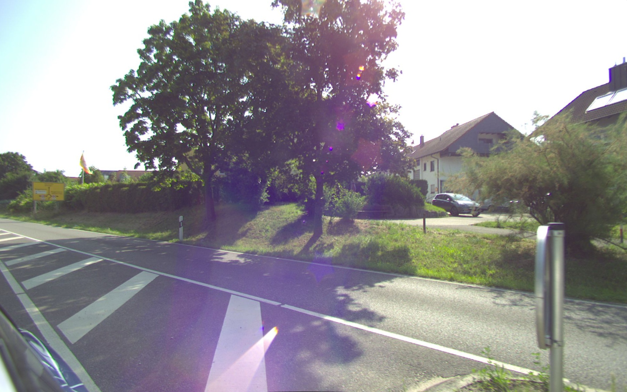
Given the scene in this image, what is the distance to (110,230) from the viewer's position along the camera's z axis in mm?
20028

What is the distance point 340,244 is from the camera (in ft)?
35.1

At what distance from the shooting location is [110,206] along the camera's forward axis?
25913 millimetres

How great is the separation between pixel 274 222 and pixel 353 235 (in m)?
4.09

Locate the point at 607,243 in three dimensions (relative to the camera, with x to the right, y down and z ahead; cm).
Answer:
(714, 113, 777)

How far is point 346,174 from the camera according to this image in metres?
10.7

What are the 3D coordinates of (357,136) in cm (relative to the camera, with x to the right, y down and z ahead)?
(180, -212, 1212)

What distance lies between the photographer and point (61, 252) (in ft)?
33.1

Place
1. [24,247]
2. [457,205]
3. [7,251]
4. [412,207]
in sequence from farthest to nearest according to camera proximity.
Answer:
[457,205] → [412,207] → [24,247] → [7,251]

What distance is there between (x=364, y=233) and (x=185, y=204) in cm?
1355

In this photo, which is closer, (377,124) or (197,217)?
(377,124)

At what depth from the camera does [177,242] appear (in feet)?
43.0

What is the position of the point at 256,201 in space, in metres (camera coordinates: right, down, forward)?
(-2.65, 0.33, 16.43)

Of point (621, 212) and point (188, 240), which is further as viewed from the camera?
point (188, 240)

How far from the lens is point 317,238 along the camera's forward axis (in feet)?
37.9

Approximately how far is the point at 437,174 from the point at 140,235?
15.0m

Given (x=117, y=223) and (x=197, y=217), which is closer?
(x=197, y=217)

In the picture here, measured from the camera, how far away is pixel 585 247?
7.73 m

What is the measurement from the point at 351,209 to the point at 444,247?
17.7ft

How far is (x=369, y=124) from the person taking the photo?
10896 millimetres

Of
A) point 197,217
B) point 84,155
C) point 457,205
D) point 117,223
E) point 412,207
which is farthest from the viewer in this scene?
point 84,155

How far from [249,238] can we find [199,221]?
5337 mm

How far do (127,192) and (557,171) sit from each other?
82.9 feet
